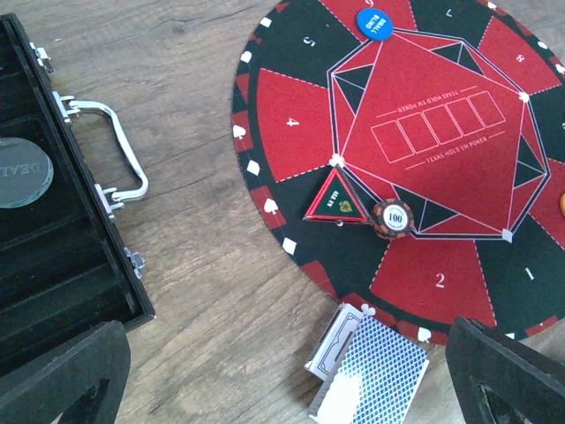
what's the side-to-side gap from the fingers to the triangular token at pixel [336, 202]
No need to be exact.

right: 5 cm

What move in the gripper's own frame would carry the fingertips to the blue disc button at pixel [373, 22]? No need to be exact.

right: 11 cm, then up: 11 cm, then forward: 42 cm

What is the projected distance from the fingertips to the triangular token at pixel [336, 202] along the approach direction? No need to be exact.

24 cm

